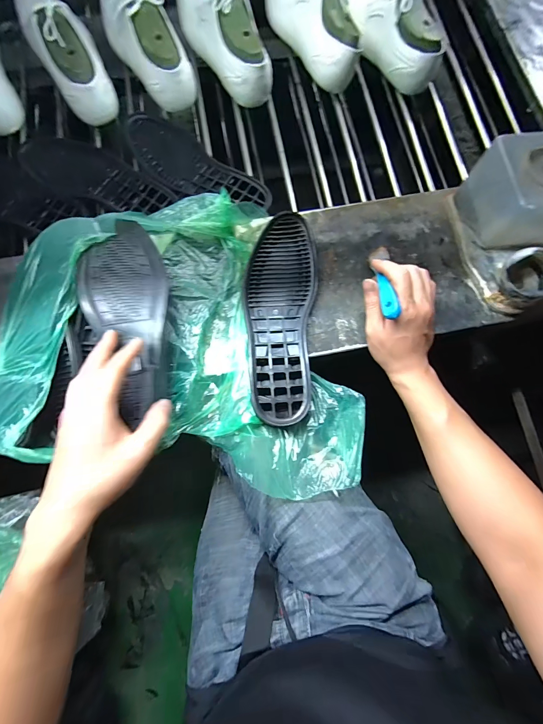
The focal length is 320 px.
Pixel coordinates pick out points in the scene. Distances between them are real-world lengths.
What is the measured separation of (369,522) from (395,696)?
187 millimetres

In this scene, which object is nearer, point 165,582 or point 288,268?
point 288,268

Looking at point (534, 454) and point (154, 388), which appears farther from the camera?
point (534, 454)

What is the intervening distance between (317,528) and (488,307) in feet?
1.289

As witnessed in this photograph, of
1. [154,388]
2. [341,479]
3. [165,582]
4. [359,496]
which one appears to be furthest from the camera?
[165,582]

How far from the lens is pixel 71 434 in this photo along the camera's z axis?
0.941ft

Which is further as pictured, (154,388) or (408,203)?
(408,203)

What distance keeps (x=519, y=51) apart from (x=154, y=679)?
5.723 feet

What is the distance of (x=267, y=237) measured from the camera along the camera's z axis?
18.84 inches

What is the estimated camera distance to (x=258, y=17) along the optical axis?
647 mm

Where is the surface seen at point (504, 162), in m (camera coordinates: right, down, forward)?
(0.285, -0.244, 0.387)

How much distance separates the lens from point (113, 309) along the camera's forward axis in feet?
1.229

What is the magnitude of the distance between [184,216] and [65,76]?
34.2 centimetres

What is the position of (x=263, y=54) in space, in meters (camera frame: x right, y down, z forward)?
(-0.014, -0.520, 0.535)

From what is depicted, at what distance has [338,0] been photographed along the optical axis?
55.0cm

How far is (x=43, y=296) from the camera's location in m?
0.389

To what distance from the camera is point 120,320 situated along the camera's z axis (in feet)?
1.221

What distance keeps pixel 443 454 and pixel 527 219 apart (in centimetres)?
30.7

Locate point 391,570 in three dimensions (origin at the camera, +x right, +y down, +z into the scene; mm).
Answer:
(153, 266, 403)

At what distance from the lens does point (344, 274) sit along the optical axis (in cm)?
47.2

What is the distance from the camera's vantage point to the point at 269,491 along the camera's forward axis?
1.299 ft

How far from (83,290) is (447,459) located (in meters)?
0.487

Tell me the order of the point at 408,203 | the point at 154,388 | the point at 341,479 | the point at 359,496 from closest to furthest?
the point at 154,388
the point at 341,479
the point at 359,496
the point at 408,203
